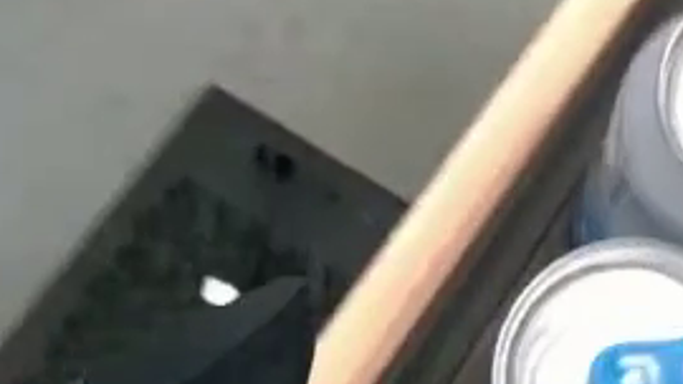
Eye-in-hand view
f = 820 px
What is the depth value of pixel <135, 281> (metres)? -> It's roughly 0.56 m from the lens.
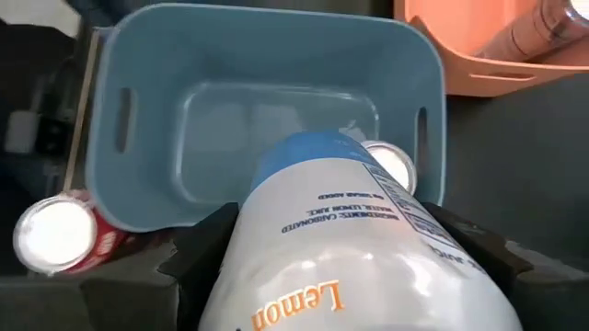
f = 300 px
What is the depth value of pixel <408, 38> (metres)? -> It's roughly 0.25 m from the lens.
